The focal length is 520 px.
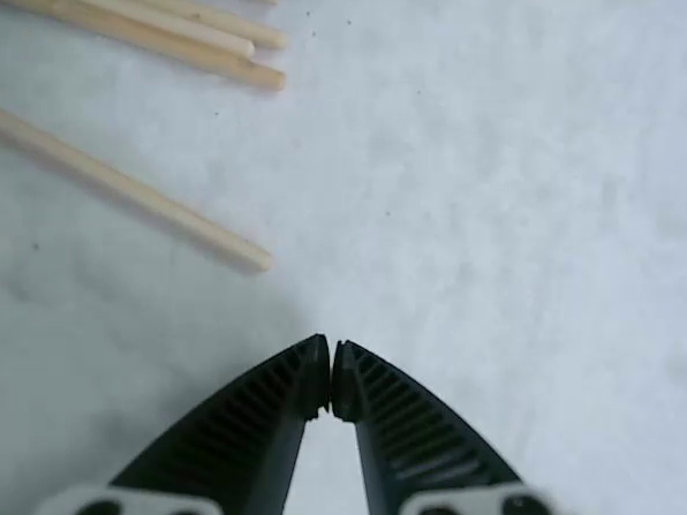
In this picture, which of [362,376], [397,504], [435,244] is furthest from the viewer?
[435,244]

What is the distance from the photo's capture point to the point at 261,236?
15.8cm

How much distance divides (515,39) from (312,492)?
0.166 metres

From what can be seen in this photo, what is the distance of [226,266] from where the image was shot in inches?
6.08

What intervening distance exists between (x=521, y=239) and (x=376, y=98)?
0.069 metres

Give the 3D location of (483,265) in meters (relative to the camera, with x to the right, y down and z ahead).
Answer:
(0.048, 0.003, 0.175)

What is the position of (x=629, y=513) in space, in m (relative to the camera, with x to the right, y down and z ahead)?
(0.099, 0.089, 0.177)

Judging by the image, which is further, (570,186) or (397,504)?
(570,186)

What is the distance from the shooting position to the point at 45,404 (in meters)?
0.139

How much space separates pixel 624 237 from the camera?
19.0cm

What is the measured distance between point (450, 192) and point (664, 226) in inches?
3.47

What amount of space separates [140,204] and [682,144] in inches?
7.84

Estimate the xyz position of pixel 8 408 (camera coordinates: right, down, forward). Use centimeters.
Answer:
(-8.7, 3.9, 13.7)

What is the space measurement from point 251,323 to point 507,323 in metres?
0.085

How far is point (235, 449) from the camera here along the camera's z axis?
91 mm

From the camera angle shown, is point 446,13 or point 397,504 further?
point 446,13

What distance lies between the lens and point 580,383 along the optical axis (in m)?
0.179

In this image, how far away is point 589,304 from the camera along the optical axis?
0.602 feet

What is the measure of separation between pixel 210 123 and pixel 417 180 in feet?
0.223

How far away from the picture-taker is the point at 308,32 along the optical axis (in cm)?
16.7

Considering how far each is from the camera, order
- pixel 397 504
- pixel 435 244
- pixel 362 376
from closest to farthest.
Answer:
pixel 397 504
pixel 362 376
pixel 435 244

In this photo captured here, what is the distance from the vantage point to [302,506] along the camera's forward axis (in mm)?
151

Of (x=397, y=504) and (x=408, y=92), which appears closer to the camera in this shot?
(x=397, y=504)
